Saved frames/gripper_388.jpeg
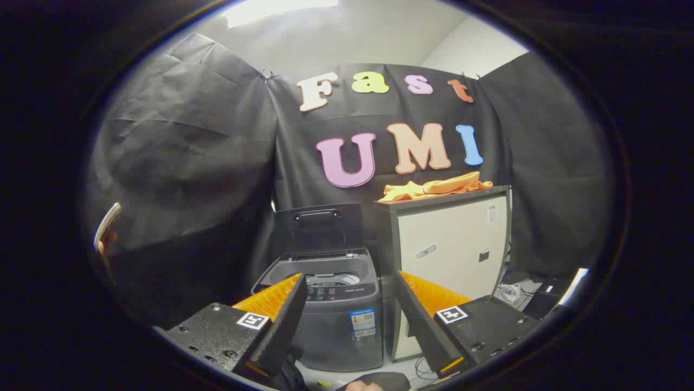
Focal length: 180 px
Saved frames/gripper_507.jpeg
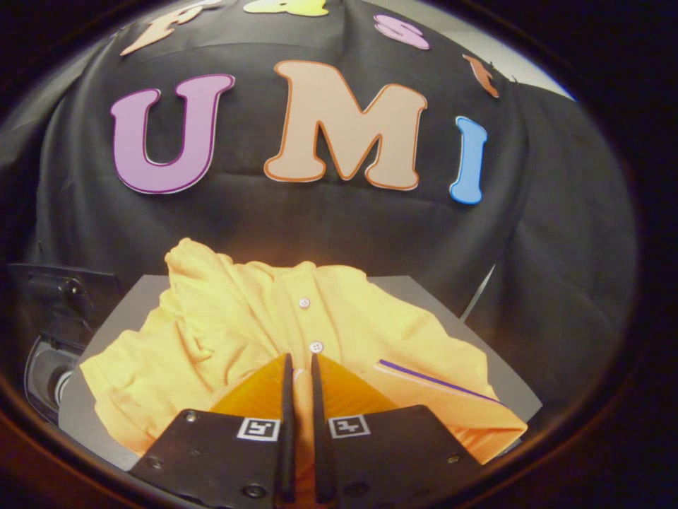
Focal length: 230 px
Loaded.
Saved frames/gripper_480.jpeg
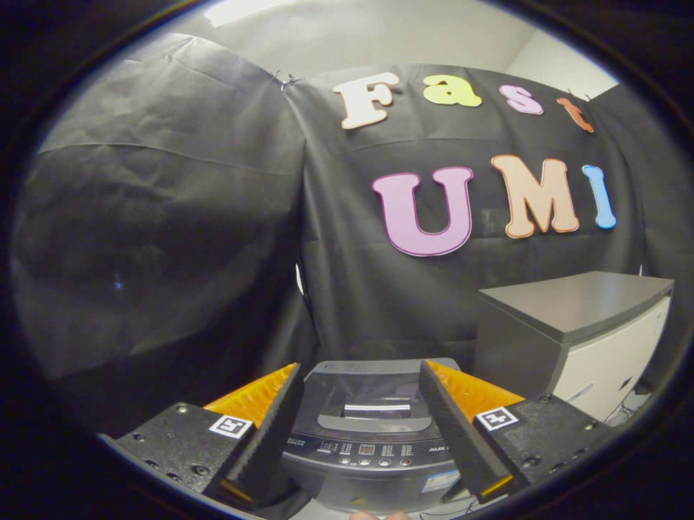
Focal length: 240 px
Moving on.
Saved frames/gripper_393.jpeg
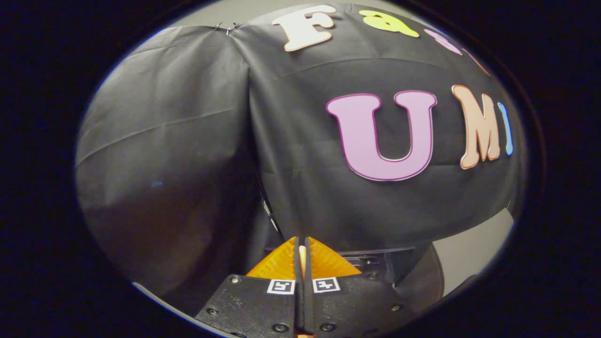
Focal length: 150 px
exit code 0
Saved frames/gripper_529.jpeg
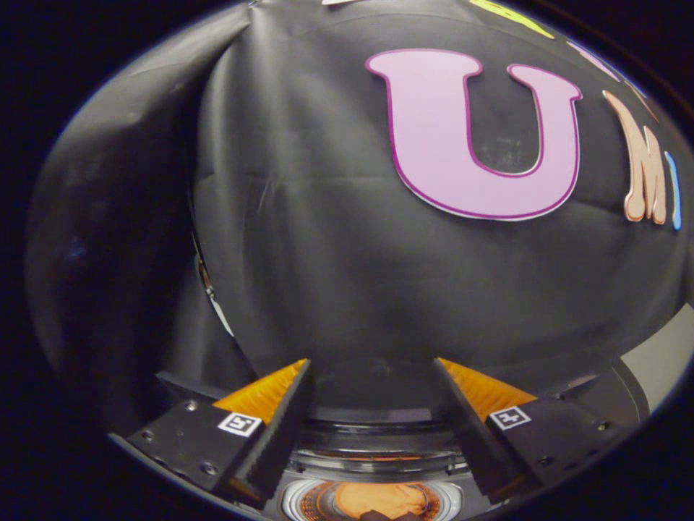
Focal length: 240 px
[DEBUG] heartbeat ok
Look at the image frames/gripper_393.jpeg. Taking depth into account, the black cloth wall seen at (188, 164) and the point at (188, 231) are 0.163m apart.
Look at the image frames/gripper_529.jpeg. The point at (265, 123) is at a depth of 0.258m.
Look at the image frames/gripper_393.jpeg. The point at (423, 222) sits 0.408m from the camera.
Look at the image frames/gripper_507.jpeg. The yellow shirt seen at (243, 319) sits 0.154m from the camera.
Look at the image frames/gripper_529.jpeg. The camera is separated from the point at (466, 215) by 0.286m.
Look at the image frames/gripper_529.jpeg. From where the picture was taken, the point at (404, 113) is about 0.245m away.
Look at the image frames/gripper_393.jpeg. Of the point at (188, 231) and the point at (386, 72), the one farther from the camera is the point at (386, 72).
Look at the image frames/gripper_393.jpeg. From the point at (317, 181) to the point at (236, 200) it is 0.261m.
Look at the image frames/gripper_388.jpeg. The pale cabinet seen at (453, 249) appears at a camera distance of 0.377m.
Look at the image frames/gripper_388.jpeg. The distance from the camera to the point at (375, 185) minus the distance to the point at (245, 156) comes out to 0.289m.
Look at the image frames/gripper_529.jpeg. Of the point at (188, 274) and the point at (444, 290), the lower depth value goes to the point at (188, 274).
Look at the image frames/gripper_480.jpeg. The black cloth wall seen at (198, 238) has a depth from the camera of 0.301m.
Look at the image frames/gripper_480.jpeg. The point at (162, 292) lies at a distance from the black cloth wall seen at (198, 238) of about 0.106m.
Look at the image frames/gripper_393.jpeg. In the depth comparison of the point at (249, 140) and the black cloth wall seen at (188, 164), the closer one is the black cloth wall seen at (188, 164).
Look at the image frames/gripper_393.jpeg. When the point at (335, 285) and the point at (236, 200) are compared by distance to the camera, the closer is the point at (335, 285).
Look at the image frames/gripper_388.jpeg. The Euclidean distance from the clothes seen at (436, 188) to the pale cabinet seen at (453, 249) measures 0.180m.
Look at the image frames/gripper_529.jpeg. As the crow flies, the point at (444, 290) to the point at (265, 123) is 0.384m.
